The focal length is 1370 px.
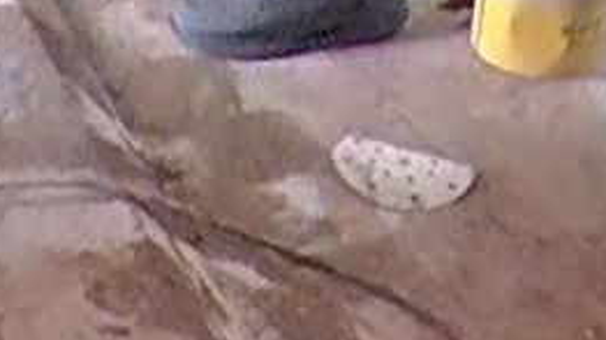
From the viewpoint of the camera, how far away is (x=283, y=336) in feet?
3.931

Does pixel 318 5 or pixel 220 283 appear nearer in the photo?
pixel 220 283

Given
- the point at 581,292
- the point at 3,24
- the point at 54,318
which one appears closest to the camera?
the point at 54,318

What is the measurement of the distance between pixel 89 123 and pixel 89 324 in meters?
0.344

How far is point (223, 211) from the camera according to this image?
1.349 meters

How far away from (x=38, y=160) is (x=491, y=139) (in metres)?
0.505

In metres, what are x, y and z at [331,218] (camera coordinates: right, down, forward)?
(0.029, 0.048, 1.353)

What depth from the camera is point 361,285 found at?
1.272 metres

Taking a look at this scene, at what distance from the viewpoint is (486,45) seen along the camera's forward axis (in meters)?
1.692

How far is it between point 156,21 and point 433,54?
33.8 centimetres

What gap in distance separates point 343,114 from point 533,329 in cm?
40.9

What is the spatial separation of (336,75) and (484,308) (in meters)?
0.461

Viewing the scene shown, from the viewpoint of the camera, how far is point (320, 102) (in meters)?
1.574

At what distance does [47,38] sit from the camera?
1604mm

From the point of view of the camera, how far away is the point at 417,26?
1700 mm

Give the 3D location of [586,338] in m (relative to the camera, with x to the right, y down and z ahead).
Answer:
(0.259, 0.155, 1.243)

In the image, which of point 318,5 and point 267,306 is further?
point 318,5

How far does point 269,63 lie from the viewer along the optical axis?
1655 millimetres

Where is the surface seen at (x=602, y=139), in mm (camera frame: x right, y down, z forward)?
(319, -32, 1449)

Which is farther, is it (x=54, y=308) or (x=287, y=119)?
(x=287, y=119)

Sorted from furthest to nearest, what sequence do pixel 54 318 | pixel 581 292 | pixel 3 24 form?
pixel 3 24, pixel 581 292, pixel 54 318

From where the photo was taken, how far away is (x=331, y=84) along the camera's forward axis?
1614mm

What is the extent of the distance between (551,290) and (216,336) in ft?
1.070
